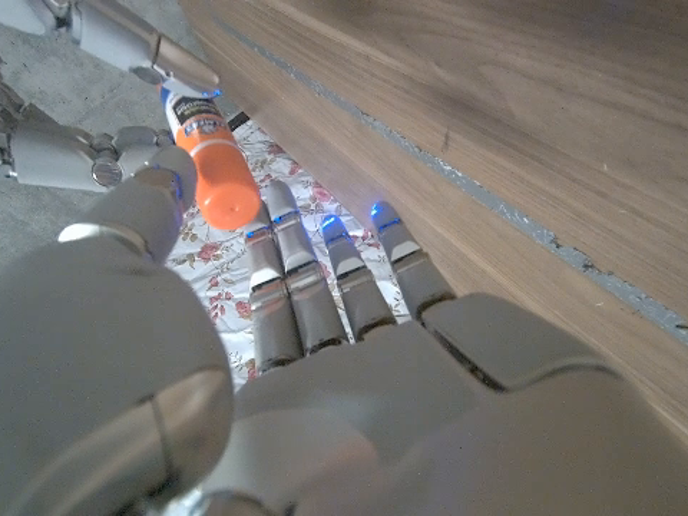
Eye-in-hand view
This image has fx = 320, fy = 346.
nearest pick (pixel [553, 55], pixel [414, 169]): Pixel [553, 55]
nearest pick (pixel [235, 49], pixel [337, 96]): Pixel [337, 96]
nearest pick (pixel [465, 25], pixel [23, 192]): Pixel [465, 25]
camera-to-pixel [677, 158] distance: 16.5 cm
